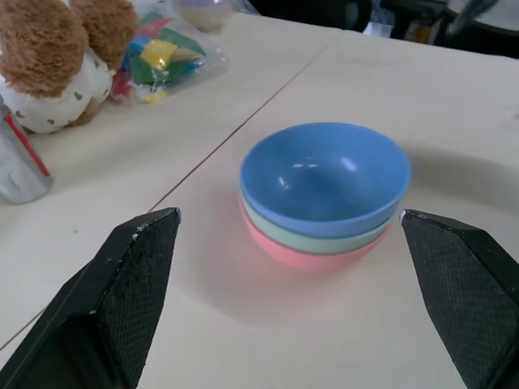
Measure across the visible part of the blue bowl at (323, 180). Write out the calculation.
Actual span ≈ 12.5 cm
Opposite edges: (240, 180), (409, 180)
Span in the image = 409 - 240 = 169 px
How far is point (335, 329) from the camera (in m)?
0.220
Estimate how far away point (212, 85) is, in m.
0.489
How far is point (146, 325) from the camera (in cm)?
7.4
